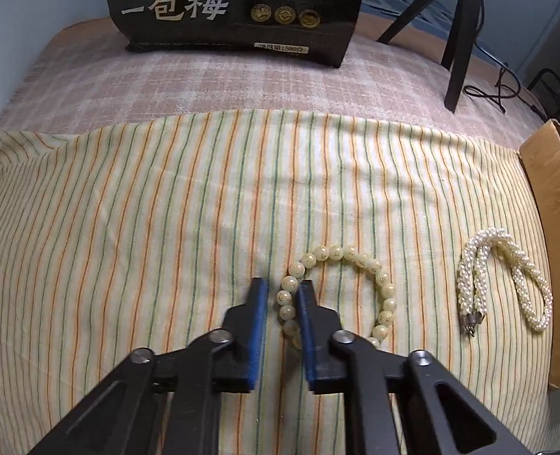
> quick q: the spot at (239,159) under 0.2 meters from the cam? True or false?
True.
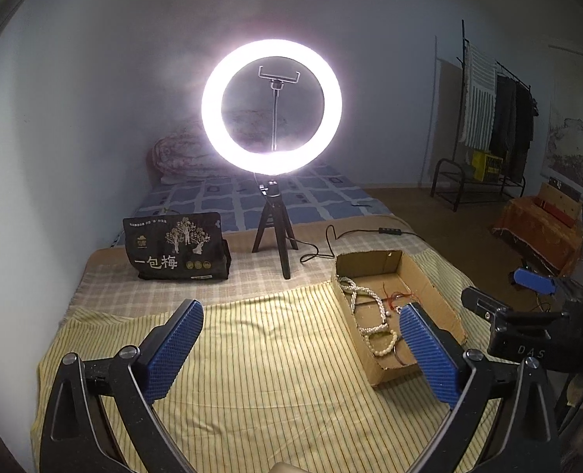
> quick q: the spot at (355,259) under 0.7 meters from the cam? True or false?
True.
